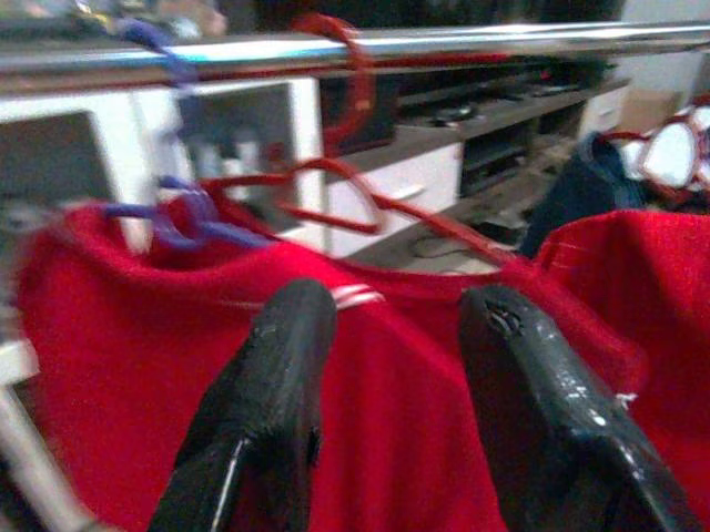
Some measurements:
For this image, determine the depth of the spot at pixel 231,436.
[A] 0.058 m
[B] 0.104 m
A
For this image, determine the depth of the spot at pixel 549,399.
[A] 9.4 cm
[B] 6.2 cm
B
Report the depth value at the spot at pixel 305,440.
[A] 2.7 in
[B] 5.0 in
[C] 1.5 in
A
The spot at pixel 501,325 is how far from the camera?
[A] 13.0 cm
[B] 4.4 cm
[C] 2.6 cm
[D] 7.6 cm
D
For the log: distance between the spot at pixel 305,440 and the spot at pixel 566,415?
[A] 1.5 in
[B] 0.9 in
A
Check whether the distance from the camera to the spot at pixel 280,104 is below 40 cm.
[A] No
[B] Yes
A
